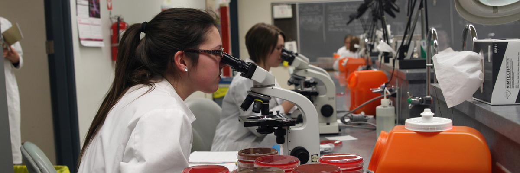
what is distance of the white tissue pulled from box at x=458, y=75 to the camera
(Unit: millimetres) Looks like 1080 millimetres.
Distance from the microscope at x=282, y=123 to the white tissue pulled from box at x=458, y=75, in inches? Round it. Straight line: 16 inches.
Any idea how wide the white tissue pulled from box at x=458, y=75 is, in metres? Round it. 0.12 metres
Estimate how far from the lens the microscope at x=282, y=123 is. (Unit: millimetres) It's roughly 1235 millimetres from the lens.
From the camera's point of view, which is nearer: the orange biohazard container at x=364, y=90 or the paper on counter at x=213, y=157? The paper on counter, I think.
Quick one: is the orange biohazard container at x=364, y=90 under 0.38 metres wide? Yes
